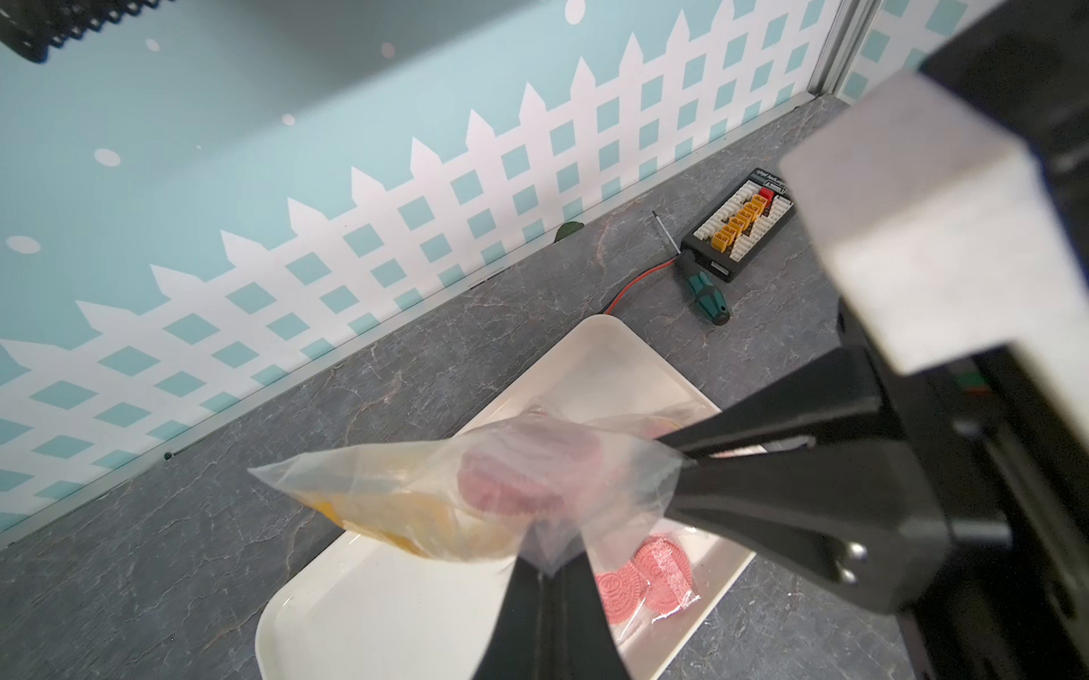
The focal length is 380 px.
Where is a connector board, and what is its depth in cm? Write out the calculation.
Location: (735, 225)
Edges: (715, 198), (763, 243)
Size in the image = sqrt((763 - 715)^2 + (243 - 198)^2) = 66 px
Real size: about 7.6 cm
Distance = focal length * real size / size in the image = 380 * 7.6 / 66 = 43.8 cm
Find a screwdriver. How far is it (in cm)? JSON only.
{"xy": [709, 296], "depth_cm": 38.0}
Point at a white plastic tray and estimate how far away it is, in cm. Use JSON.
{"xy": [380, 612], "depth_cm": 30.8}
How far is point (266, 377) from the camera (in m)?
0.45
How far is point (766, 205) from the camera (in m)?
0.43
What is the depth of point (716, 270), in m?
0.41
